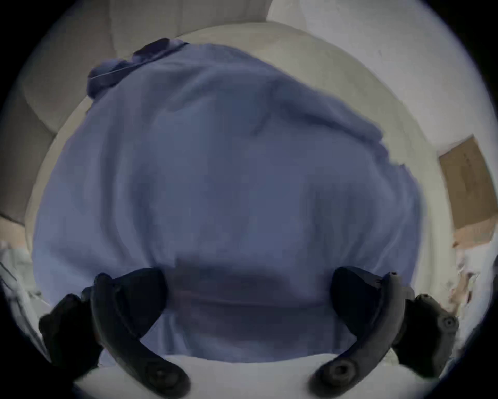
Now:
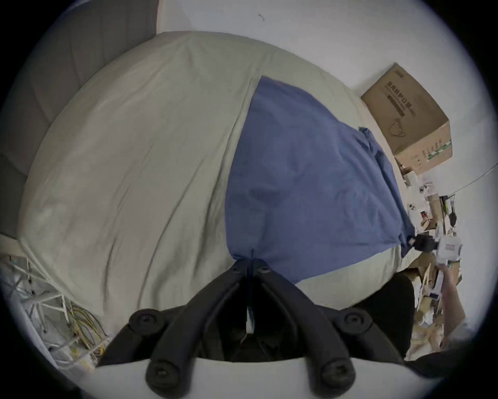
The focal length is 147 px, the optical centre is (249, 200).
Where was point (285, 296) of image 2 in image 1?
on the gripper
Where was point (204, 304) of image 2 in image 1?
on the gripper
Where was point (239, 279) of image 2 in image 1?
on the gripper
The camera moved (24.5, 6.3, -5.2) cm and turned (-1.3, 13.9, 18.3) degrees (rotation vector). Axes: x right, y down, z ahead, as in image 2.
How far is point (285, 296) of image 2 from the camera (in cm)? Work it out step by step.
In image 1: it moves with the camera, so can't triangulate
Depth by eye ≈ 6.3 cm
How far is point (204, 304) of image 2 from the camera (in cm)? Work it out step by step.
In image 1: it moves with the camera, so can't triangulate
Depth by eye ≈ 5.7 cm
